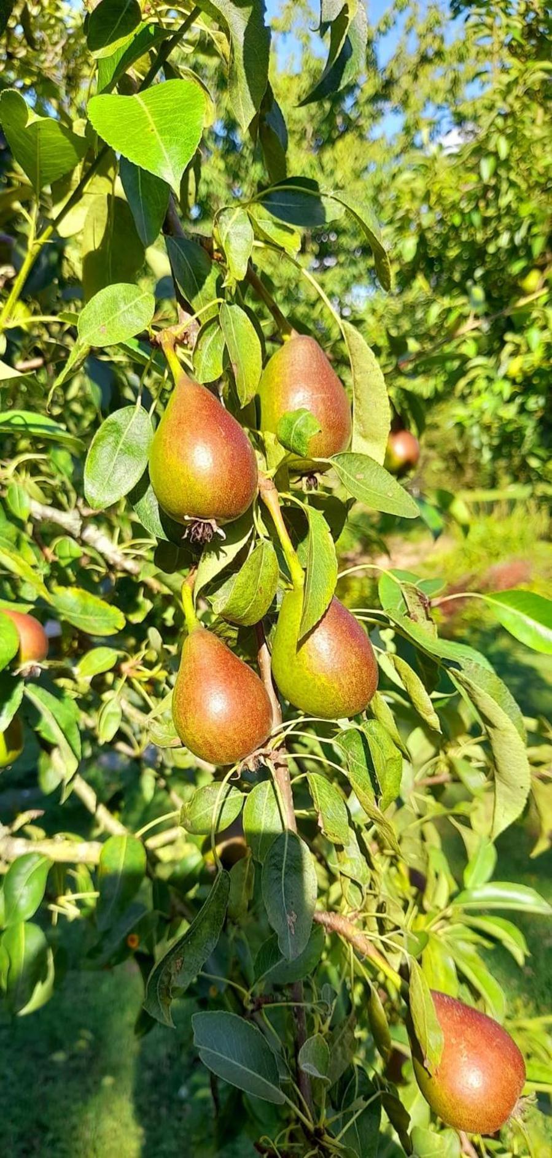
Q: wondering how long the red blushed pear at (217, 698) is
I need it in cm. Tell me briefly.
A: around 10.5 centimeters
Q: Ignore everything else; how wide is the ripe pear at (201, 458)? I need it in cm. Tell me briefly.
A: 5.7 centimeters
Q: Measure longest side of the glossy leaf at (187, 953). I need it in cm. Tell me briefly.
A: Estimated 9.0 centimeters.
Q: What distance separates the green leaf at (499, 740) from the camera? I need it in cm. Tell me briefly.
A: Approximately 57.5 centimeters.
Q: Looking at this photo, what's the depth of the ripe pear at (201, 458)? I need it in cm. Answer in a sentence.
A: I'd say 50.7 centimeters.
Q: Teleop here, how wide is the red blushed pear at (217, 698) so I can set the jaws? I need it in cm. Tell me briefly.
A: Just about 5.4 centimeters.
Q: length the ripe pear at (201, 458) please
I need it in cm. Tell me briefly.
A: close to 8.4 centimeters
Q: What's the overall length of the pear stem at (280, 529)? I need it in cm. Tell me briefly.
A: Maybe 7.0 centimeters.
